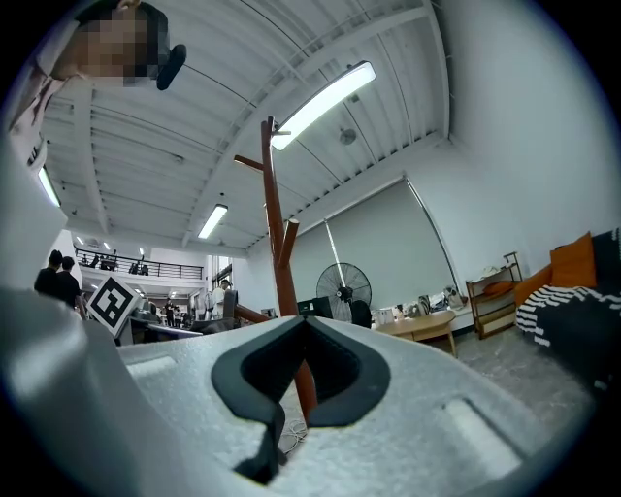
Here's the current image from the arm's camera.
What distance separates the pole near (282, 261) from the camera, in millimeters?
258mm

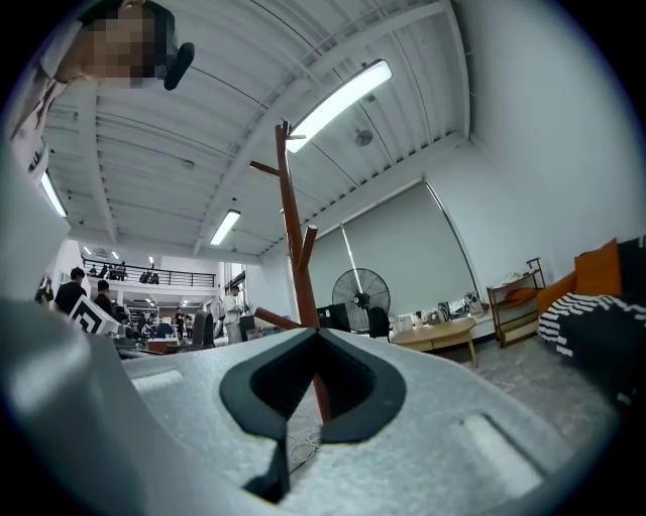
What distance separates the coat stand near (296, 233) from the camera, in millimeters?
312mm

